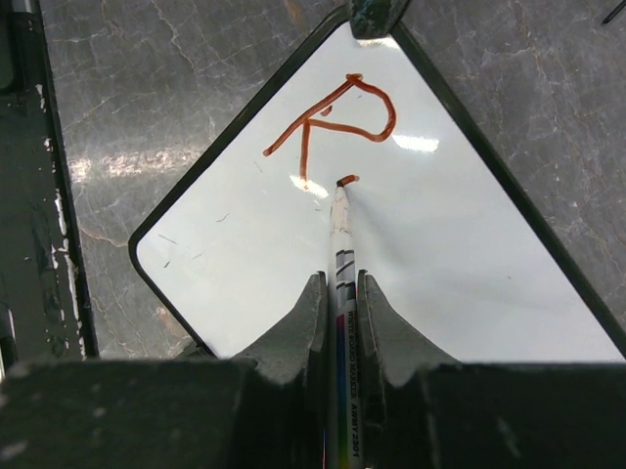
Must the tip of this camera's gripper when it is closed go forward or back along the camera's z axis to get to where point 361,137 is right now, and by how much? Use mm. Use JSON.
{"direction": "forward", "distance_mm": 20}

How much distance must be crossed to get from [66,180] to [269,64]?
6.22 inches

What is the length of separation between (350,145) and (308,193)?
0.104 ft

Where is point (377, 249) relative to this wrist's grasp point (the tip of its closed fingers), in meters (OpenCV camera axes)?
(0.017, -0.010, 0.039)

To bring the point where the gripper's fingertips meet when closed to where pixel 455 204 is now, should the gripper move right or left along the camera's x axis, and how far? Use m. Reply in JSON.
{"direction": "right", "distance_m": 0.044}

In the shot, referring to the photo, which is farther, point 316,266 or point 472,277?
point 316,266

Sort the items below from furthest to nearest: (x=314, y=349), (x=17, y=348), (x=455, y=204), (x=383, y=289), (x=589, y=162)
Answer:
1. (x=589, y=162)
2. (x=17, y=348)
3. (x=383, y=289)
4. (x=455, y=204)
5. (x=314, y=349)

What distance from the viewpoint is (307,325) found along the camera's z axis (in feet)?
0.309

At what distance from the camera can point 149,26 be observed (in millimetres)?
299

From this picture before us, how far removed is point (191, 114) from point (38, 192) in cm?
11.0

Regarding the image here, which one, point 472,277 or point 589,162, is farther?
point 589,162

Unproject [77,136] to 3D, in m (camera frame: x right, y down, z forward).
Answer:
(-0.155, -0.065, 0.293)

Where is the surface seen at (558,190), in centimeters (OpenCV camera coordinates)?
(20.0, -3.6, 32.6)

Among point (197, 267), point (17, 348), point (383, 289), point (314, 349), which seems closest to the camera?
point (314, 349)

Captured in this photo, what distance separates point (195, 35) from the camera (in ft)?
0.989

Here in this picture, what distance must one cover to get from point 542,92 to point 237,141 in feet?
0.868

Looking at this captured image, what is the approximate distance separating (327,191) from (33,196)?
212 mm

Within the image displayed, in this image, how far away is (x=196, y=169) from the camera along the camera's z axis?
0.724 ft

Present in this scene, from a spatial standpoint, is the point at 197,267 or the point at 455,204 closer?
the point at 455,204

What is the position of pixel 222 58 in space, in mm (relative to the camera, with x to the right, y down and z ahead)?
(-63, -124, 303)

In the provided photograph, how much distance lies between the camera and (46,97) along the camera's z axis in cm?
29.4

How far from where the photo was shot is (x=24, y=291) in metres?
0.289

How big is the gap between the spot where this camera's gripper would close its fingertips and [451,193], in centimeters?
5.5

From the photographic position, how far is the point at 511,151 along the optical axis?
0.323 m

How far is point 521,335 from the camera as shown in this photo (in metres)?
0.170

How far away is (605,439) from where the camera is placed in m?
0.029

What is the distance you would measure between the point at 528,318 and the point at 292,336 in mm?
121
